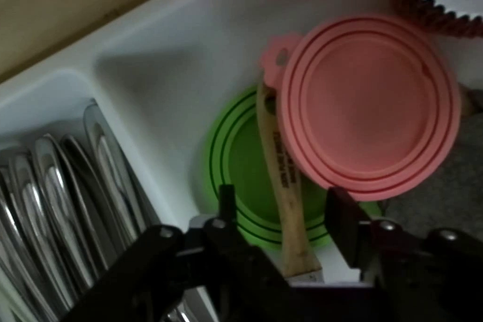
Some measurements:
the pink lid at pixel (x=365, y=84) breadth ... 8.5 centimeters
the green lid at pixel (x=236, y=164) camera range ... 18.4 centimeters
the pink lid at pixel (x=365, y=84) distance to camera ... 16.5 centimeters
